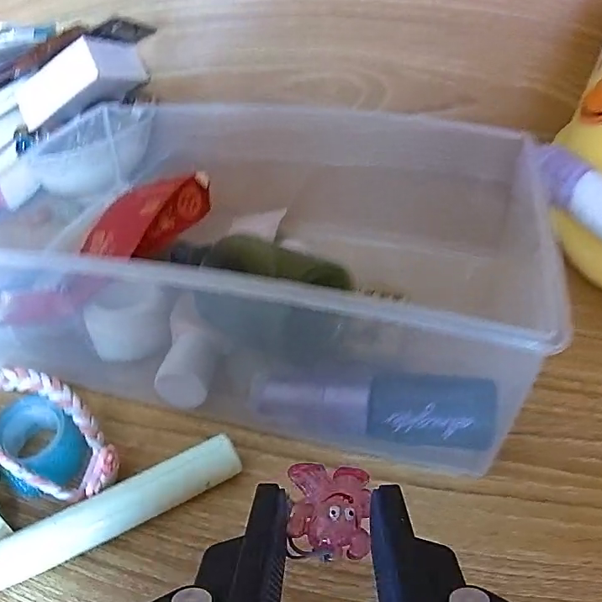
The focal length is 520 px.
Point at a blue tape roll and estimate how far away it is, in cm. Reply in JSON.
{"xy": [59, 456], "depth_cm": 17.5}
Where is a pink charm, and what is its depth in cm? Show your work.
Position in the image: (334, 505)
Edge pixels: (329, 473), (329, 561)
Size in the image = 561 − 473 = 88 px
Physical size ≈ 2.2 cm
Depth = focal length × physical size ÷ size in the image = 520 × 2.2 ÷ 88 = 13.0 cm
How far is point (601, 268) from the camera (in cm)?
21.9
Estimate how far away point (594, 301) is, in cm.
25.3
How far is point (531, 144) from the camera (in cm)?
22.1
